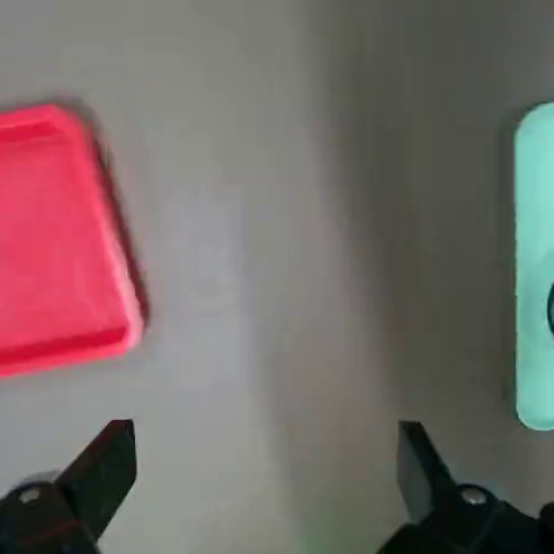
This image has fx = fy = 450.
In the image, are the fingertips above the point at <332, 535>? Yes
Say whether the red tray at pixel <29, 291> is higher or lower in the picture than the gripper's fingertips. Higher
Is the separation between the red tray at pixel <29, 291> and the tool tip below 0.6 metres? Yes
